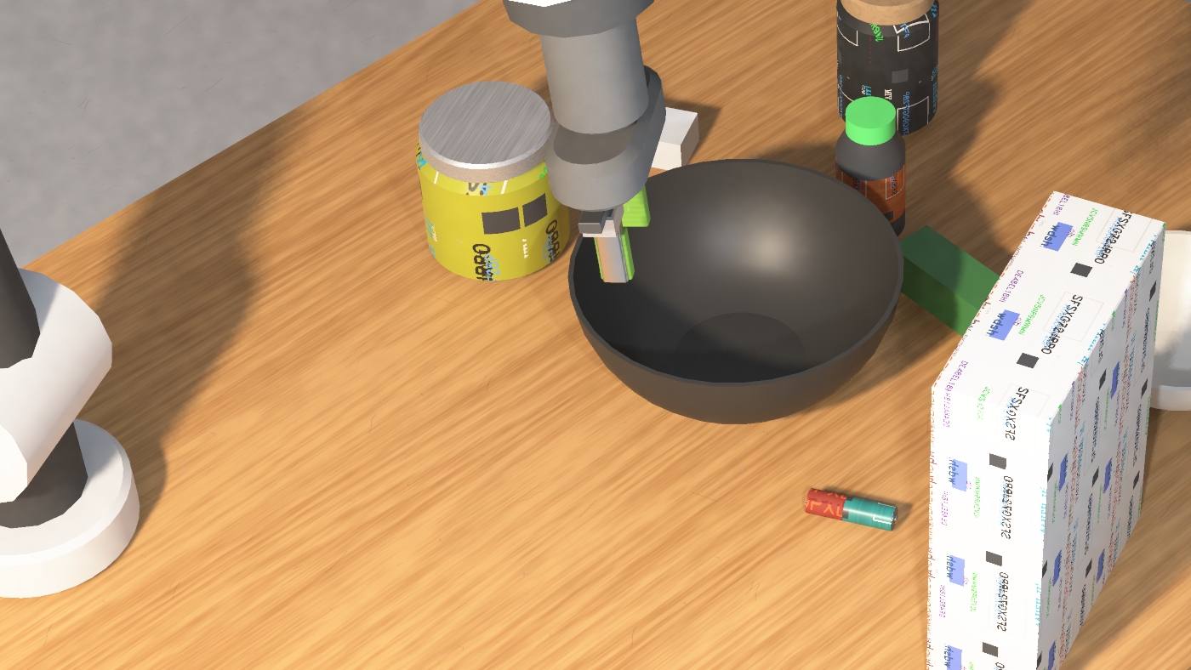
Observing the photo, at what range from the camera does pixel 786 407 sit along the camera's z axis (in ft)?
5.48

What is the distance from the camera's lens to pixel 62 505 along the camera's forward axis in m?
1.66

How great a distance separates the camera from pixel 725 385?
5.393 ft

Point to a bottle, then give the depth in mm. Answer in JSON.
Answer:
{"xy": [874, 157], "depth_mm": 1786}

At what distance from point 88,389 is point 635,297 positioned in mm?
337

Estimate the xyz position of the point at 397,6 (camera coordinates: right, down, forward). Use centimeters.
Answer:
(-22.2, -36.9, 335.3)

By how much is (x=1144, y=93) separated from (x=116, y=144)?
1557 mm

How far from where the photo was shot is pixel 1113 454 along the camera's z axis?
1.55 m

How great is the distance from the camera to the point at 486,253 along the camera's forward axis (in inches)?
71.11

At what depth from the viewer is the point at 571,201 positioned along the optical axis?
1.30 m

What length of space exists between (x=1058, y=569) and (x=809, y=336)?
303mm

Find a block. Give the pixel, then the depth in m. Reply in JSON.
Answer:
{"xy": [944, 278], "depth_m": 1.761}

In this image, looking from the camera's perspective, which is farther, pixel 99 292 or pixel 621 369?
pixel 99 292

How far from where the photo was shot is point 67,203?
3.14 metres

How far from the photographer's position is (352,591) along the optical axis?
5.429 ft

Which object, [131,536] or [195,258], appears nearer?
[131,536]

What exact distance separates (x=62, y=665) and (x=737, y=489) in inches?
15.26

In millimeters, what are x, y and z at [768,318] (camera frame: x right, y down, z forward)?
(103, -10, 1784)
